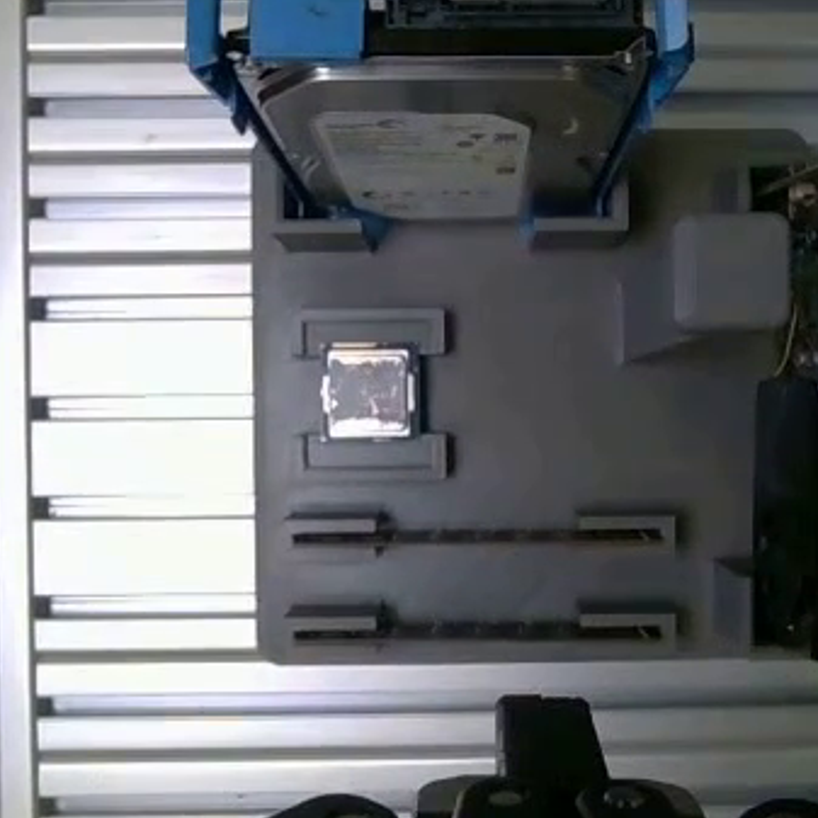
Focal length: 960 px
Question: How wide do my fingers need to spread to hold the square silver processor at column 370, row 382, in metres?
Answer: 0.034

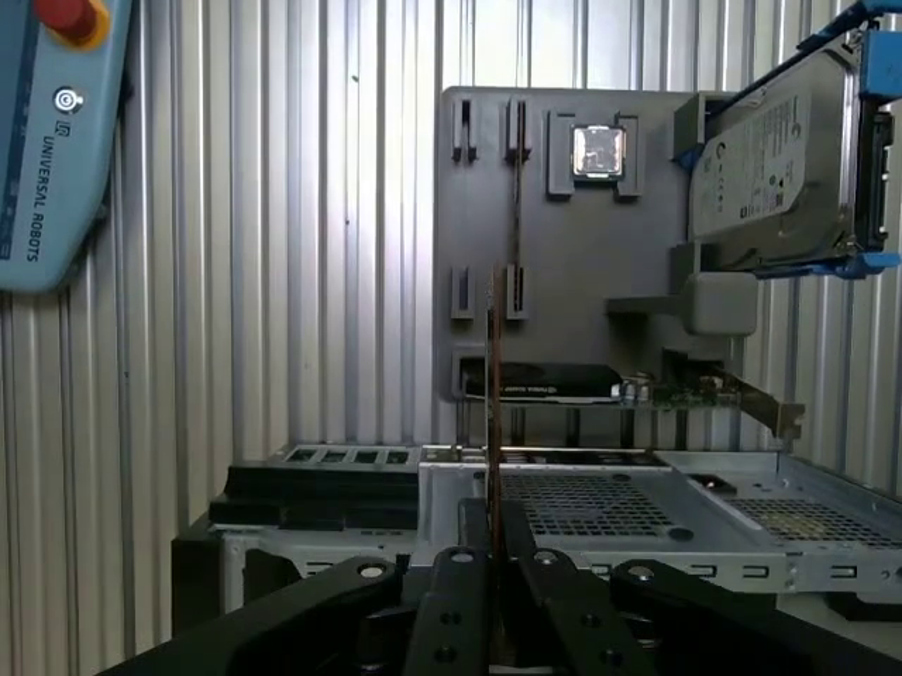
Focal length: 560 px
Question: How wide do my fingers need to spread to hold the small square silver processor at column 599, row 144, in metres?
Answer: 0.034

